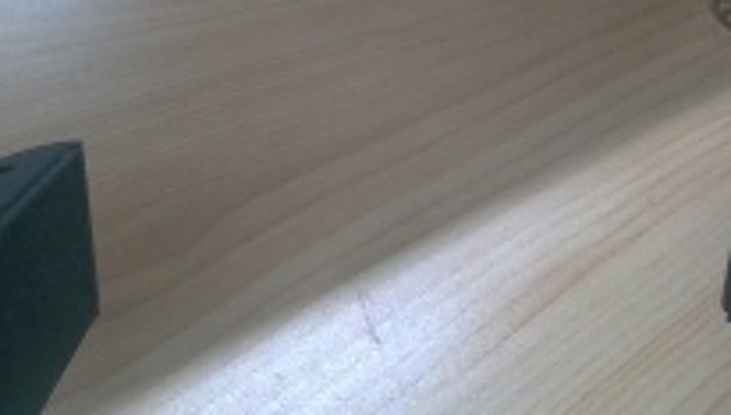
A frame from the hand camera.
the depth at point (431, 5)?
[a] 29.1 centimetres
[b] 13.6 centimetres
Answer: a
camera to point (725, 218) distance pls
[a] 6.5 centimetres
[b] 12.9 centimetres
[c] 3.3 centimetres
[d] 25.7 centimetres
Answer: d
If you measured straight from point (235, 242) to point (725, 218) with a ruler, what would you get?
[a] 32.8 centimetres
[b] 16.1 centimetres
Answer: b
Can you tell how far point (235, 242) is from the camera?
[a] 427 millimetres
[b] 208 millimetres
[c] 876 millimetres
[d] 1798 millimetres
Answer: b
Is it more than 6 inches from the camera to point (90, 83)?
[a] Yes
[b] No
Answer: a
